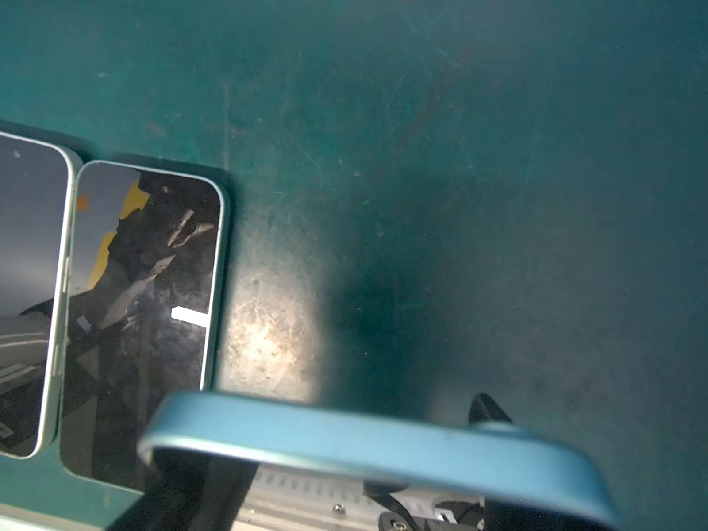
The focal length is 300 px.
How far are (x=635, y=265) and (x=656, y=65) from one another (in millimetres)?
82

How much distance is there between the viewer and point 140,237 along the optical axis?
0.137m

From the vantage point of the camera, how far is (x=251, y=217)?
5.54 inches

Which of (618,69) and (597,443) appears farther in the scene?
(597,443)

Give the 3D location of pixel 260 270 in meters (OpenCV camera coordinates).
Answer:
(-0.045, 0.002, 0.143)

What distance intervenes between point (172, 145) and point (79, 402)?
0.415ft

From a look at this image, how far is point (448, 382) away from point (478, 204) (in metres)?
0.079

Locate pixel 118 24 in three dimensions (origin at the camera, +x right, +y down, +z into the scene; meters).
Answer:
(-0.111, -0.106, 0.131)

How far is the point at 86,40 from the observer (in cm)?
13.3

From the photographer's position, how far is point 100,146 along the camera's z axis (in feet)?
0.458

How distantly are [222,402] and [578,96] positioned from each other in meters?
0.169

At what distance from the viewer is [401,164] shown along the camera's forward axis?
0.134 metres

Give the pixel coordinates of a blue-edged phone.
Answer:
[374, 441]

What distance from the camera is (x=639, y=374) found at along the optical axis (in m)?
0.142

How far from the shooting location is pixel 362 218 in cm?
13.8

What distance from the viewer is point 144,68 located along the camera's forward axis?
0.438ft
